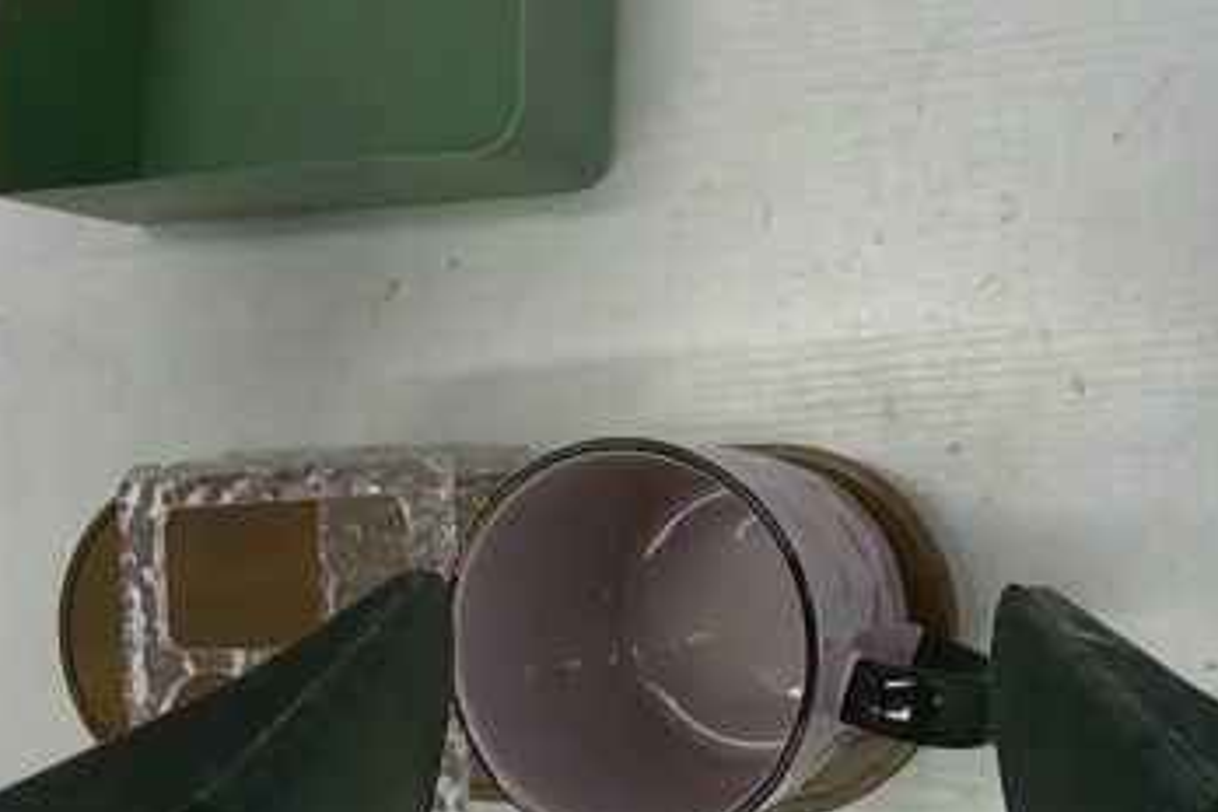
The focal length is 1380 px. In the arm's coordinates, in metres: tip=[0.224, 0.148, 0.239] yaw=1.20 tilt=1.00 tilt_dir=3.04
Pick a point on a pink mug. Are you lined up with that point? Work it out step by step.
Pink mug: at (684, 624)
Where the gripper would land if it went straight down: (1069, 569)
Error right in the image: about -0.099 m
Error up in the image: about -0.015 m
Image right, in the arm's axes = (cos(yaw), sin(yaw)) = (cos(1.20), sin(1.20)) = (0.362, 0.932)
Image up, in the arm's axes = (-sin(yaw), cos(yaw)) = (-0.932, 0.362)
Move = error right * image right + error up * image up = -0.099 * (0.362, 0.932) + (-0.015) * (-0.932, 0.362) = (-0.022, -0.098) m
New position = tip + move = (0.224, 0.148) + (-0.022, -0.098) = (0.202, 0.050) m
Length of the move = sqrt((-0.022)^2 + (-0.098)^2) = 0.100 m
Lined up (within 0.02 m)? 0.100 >= 0.02, so no
